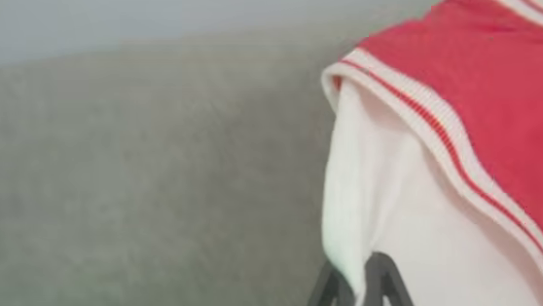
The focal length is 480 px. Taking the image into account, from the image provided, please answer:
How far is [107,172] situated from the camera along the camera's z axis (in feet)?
0.620

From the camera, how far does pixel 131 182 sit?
0.624 ft

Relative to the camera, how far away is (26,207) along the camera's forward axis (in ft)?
0.593

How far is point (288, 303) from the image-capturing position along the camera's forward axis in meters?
0.172

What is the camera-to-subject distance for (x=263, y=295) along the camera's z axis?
6.81 inches

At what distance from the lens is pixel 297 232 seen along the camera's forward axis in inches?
7.42

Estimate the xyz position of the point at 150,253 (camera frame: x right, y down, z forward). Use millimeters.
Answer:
(-42, 36, 179)

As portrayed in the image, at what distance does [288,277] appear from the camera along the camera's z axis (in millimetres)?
178

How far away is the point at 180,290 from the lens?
0.564ft

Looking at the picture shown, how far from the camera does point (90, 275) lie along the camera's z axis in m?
0.172
